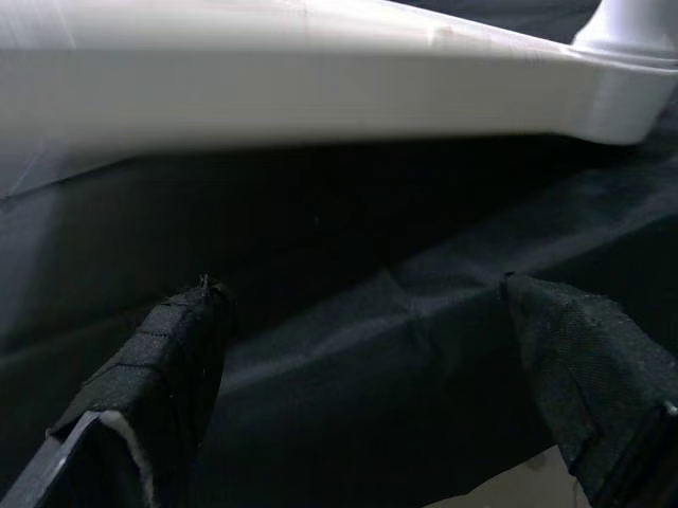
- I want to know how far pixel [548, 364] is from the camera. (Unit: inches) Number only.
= 3
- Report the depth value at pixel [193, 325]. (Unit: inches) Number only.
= 3
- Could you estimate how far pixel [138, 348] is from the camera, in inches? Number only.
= 3
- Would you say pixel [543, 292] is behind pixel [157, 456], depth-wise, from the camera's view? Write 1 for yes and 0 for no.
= 1
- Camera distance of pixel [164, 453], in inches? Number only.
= 3
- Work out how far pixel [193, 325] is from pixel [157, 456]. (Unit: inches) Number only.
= 1
